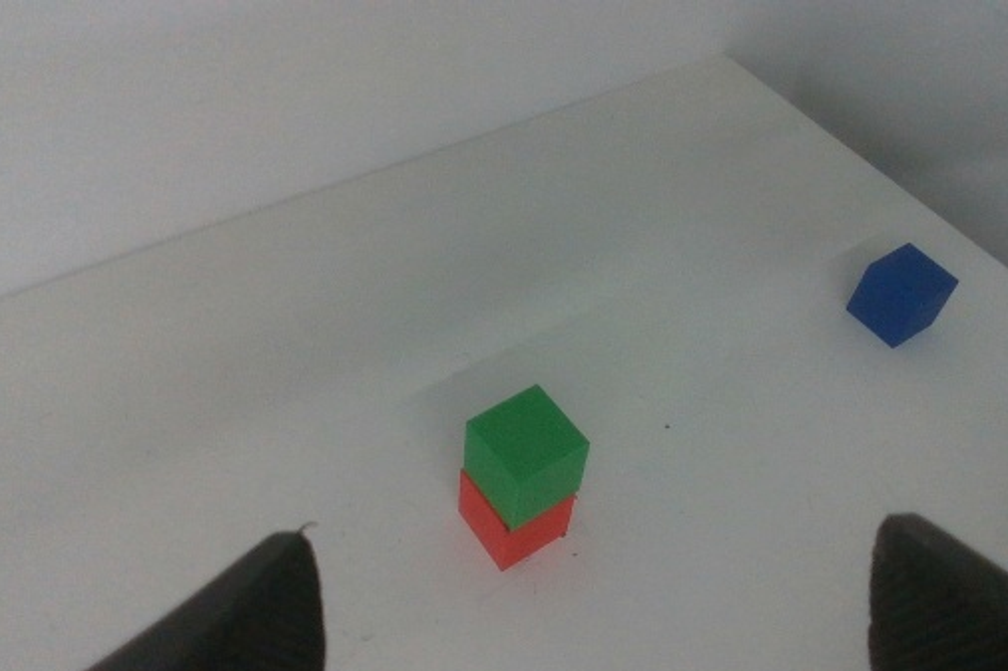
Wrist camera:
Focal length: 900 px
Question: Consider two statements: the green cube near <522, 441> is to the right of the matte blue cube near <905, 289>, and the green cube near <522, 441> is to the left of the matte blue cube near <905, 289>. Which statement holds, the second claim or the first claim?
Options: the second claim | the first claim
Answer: the second claim

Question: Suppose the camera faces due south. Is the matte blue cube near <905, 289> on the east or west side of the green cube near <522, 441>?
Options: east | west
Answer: west

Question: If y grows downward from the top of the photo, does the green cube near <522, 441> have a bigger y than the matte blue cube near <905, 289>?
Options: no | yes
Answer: yes

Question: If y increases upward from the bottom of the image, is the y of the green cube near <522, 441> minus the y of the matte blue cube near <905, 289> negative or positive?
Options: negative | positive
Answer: negative

